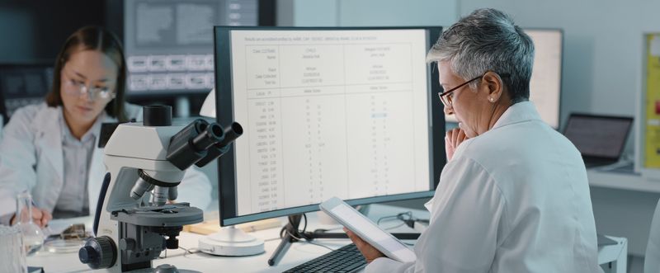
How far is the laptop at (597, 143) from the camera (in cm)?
318.8
